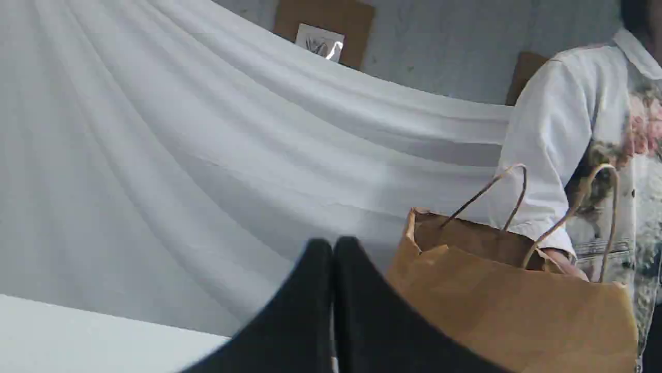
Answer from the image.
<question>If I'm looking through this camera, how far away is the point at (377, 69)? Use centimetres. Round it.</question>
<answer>368</answer>
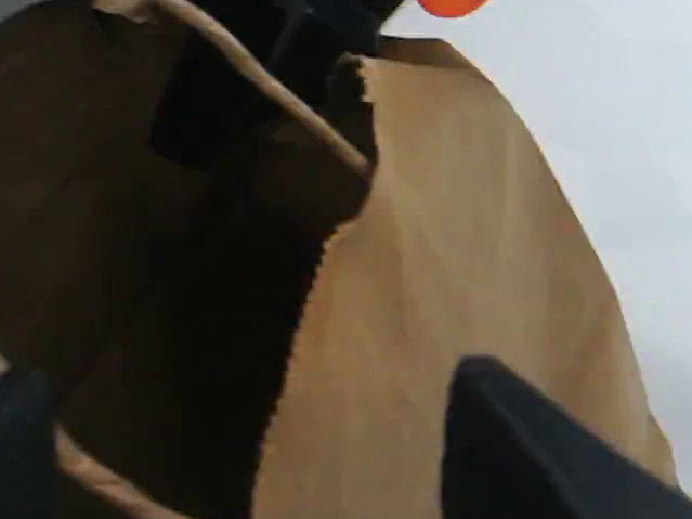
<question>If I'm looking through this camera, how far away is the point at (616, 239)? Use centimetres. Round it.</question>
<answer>52</answer>
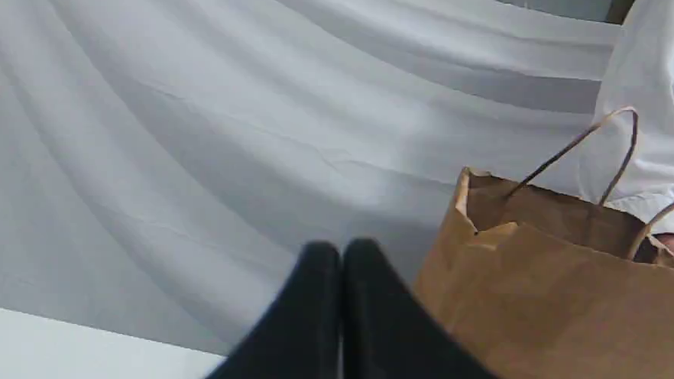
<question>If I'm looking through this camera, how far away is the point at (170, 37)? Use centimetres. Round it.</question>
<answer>122</answer>
